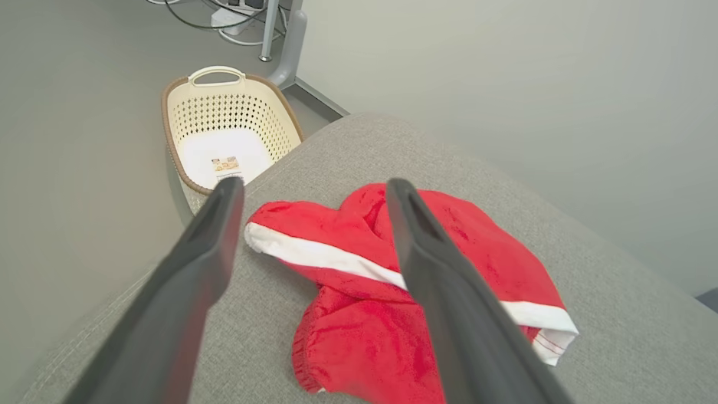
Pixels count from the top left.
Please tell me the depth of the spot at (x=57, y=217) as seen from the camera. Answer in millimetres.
679

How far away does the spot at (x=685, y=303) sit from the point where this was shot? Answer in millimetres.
435

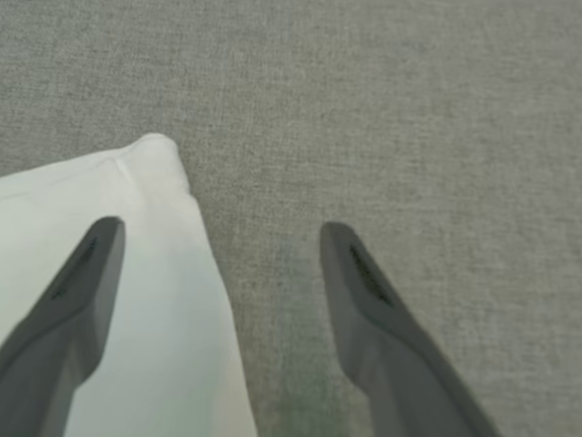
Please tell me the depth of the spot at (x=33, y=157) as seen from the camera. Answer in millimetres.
140

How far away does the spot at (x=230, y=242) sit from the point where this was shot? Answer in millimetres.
140

